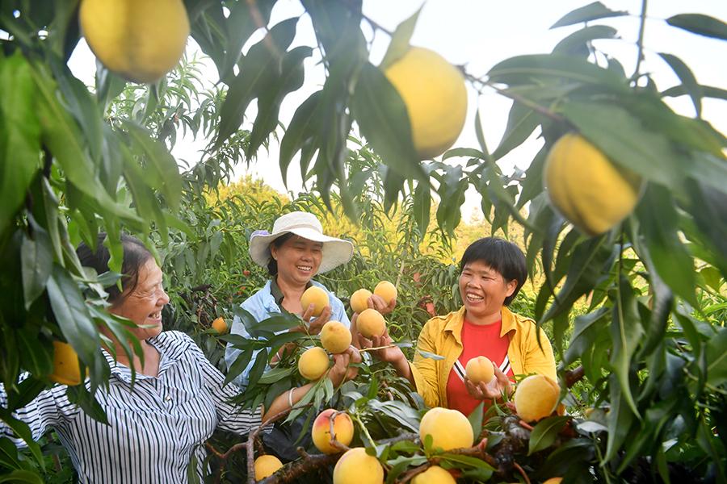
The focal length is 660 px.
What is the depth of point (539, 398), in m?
0.89
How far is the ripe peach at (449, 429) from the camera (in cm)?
88.3
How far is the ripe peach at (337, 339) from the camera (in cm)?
139.0
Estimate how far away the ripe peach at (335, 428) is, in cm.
100.0
